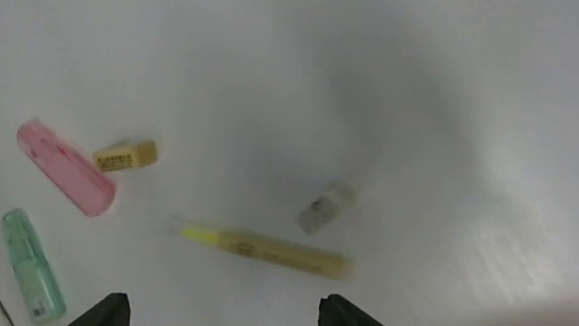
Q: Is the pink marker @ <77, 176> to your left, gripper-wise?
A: yes
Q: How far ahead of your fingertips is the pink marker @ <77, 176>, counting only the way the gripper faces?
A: ~158 millimetres
